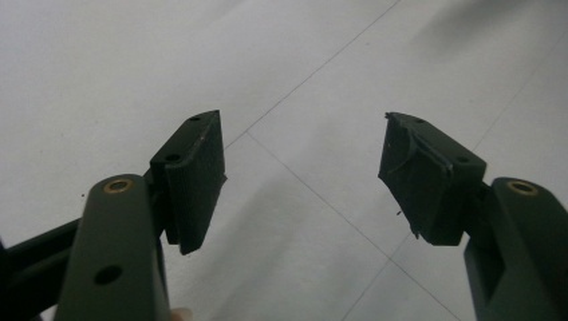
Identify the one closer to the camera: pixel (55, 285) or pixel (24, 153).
Pixel (55, 285).
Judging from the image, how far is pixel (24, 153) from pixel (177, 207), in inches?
5 inches.
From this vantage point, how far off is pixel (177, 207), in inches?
3 inches.
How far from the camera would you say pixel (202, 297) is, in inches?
5 inches.
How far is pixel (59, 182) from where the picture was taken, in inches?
6 inches.
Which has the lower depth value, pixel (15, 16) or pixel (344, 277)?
Pixel (344, 277).
